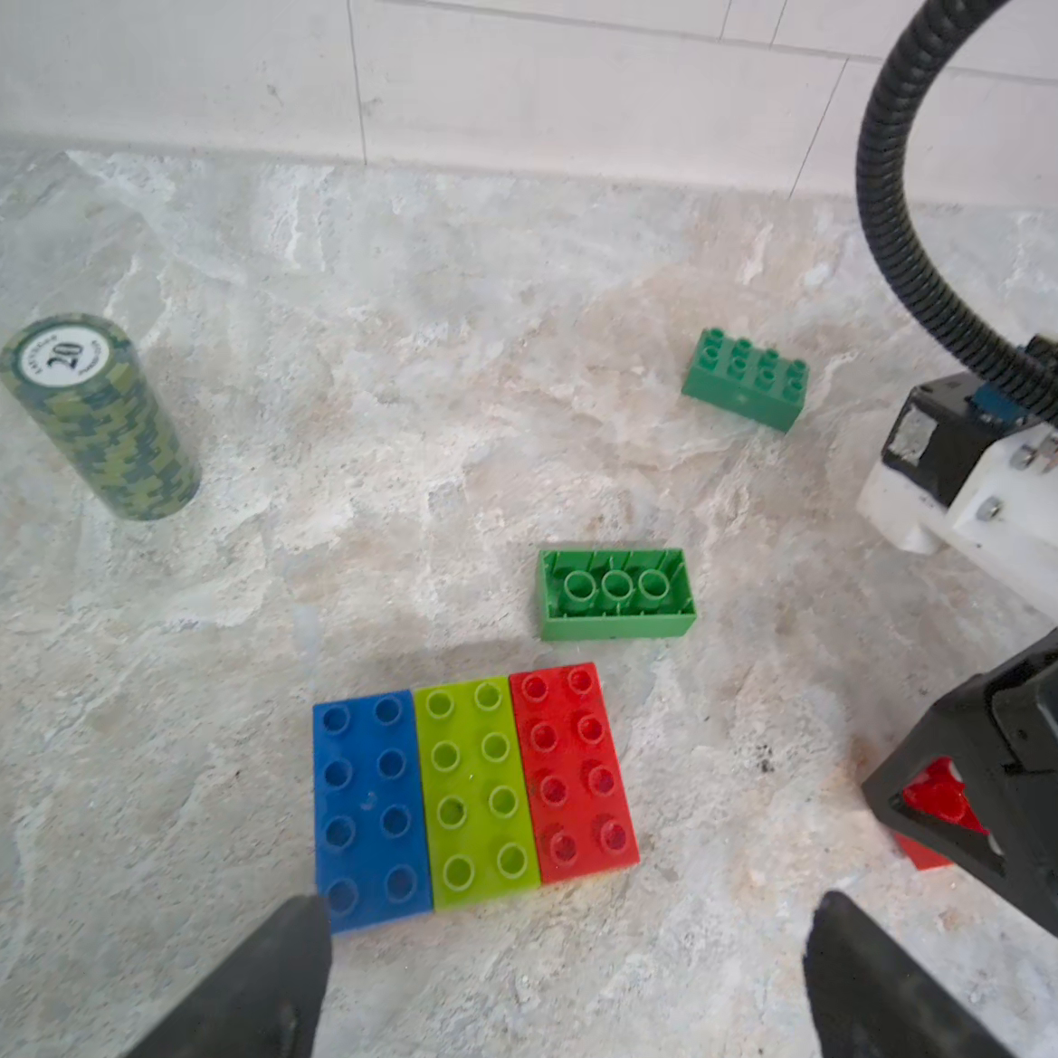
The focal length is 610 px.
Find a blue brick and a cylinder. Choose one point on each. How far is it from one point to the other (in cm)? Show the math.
Blue brick: pixel (371, 843), depth ≈ 17.6 cm
Cylinder: pixel (70, 364), depth ≈ 20.5 cm
Offset in the image plane ≈ 17.8 cm
Depth offset = 20.5 − 17.6 = 2.9 cm
Straight-line distance = √(offset in the image plane² + depth offset²) = √(17.8² + 2.9²) = 18.0 cm
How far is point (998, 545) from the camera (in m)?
0.167
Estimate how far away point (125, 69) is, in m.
0.360
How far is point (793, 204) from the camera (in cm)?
44.6
